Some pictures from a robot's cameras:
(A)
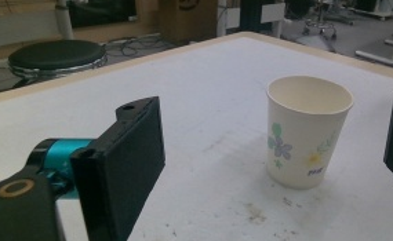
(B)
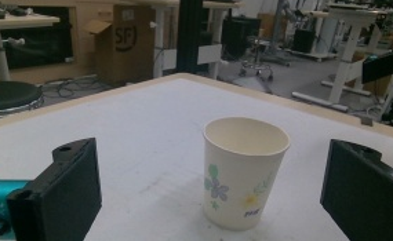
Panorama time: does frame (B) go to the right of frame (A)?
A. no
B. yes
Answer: B
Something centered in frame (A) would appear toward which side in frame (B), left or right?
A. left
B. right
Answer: A
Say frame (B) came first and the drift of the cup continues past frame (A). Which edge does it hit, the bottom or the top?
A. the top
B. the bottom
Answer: A
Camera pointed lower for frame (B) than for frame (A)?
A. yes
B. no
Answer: B
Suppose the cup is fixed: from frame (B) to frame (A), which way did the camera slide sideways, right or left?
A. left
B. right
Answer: A
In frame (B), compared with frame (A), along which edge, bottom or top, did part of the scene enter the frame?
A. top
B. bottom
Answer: A
